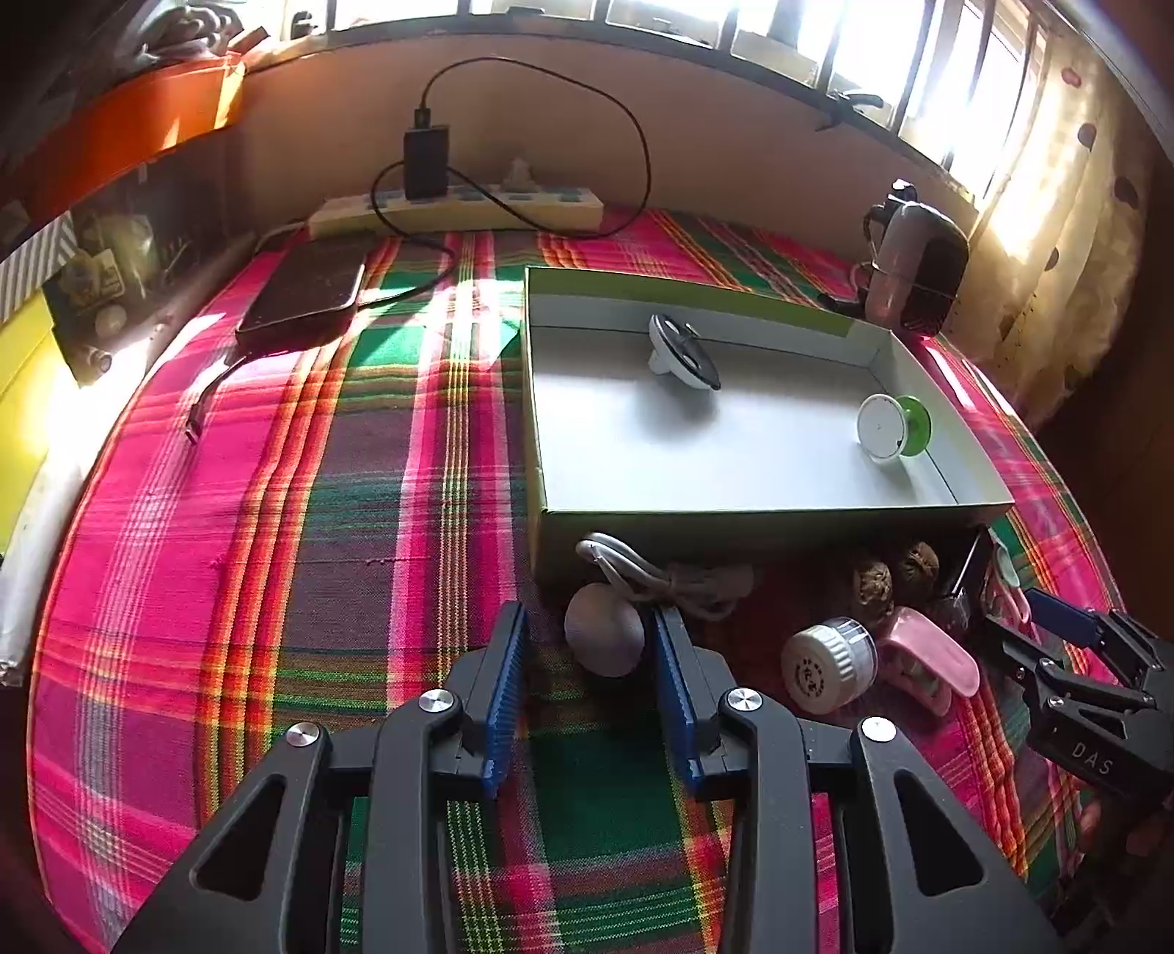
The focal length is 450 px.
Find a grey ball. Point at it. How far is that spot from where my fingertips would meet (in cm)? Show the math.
Where the fingertips would meet: pixel (586, 616), depth ≈ 13.1 cm
Grey ball: pixel (603, 641), depth ≈ 11.0 cm
Ahead = object depth - fingertip depth = 11.0 - 13.1 = -2.1 cm
Right of the fingertips ≈ 0.4 cm
Down from the fingertips ≈ 0.1 cm
Distance = √(ahead² + right² + down²) = √((-2.1)² + 0.4² + 0.1²) = 2.1 cm
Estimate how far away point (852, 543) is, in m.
0.143
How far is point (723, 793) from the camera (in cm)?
6.5
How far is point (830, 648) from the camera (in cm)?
10.8
